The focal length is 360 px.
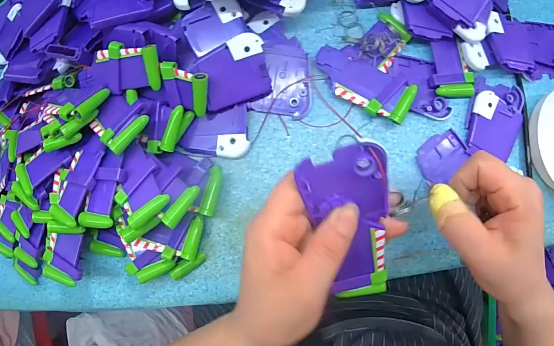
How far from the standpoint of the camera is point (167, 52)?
10.93 inches

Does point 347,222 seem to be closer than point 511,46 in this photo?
Yes

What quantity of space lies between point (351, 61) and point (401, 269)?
7.39 inches

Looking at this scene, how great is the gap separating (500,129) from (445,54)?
0.087 meters

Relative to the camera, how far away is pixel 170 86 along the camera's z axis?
27.6 centimetres

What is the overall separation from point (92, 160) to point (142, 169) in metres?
0.049

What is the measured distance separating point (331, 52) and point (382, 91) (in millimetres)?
56

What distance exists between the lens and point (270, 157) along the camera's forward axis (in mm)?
310

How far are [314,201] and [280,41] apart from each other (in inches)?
6.37

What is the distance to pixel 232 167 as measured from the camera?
314 millimetres

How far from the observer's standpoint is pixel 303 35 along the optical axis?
31.0 centimetres

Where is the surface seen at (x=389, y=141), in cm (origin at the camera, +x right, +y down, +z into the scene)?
(9.8, -2.8, 30.2)

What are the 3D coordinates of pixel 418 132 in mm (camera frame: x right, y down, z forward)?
(124, -37, 300)

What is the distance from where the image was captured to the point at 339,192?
0.212m

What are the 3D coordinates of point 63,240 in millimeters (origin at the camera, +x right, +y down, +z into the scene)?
(-201, 57, 286)

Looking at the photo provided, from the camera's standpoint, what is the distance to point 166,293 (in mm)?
315

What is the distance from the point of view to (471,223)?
186 mm

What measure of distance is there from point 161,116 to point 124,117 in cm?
3.2

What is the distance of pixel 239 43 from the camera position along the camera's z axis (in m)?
0.278
